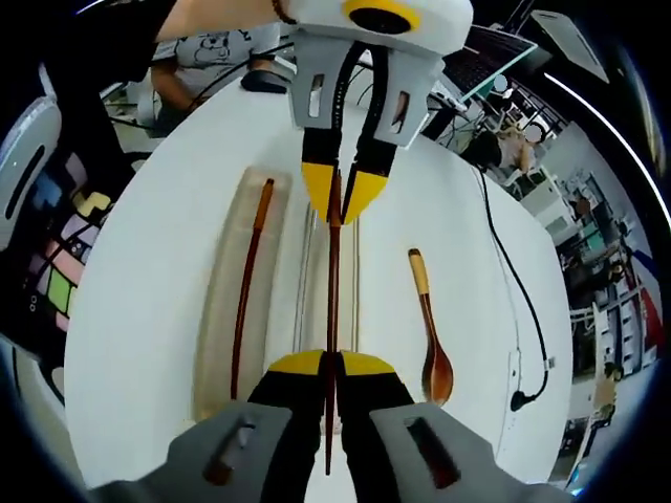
**please estimate depth for the case near column 215, row 346
Give it in inches. Digits only.**
6

**Let me know the depth of the spoon near column 430, row 342. Give it in inches. Digits only.**
8

**How far is the spot at pixel column 468, row 234 from where the picture was taken? Give it in inches. Digits only.**
12

**Compute the norm of the vector from the case near column 215, row 346 to the spoon near column 430, row 342. Give it in inches. Digits only.**
8

**Estimate the distance between the camera and the round white tabletop near column 157, row 272. Give it in inches. Digits only.**
6

**Could you work out the distance between the chopstick near column 244, row 288 and the spot at pixel column 468, row 234? Give it in inches. Digits only.**
13

**Is the distance from the camera to the spot at pixel column 176, row 373 greater than the distance to the spot at pixel column 467, row 397?**
no

